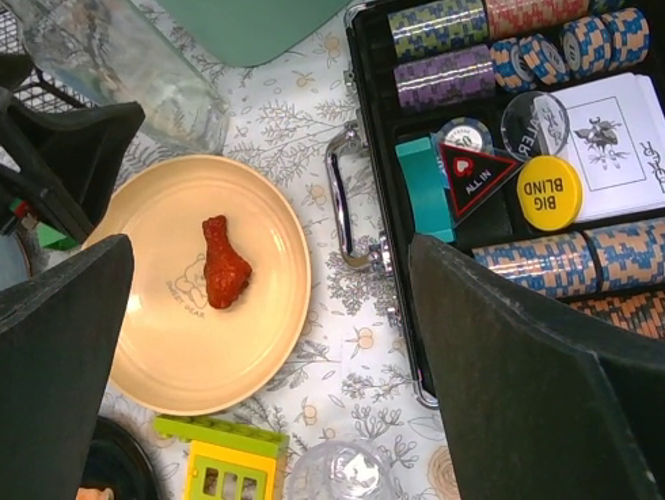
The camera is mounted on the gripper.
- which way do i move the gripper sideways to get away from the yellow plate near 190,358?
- right
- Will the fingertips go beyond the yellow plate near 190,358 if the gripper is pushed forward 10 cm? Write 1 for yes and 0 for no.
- 1
